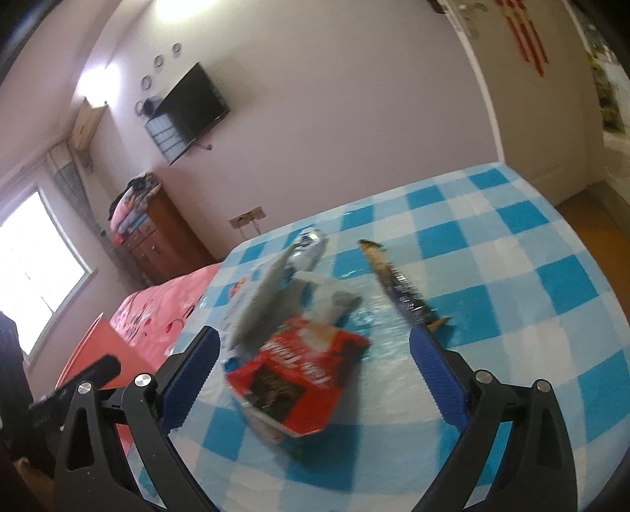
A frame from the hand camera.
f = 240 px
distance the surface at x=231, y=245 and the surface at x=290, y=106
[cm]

130 centimeters

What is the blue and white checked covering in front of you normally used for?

It is used to cover and protect a table's surface.

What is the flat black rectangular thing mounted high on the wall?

A television

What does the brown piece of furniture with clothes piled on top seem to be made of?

Wood

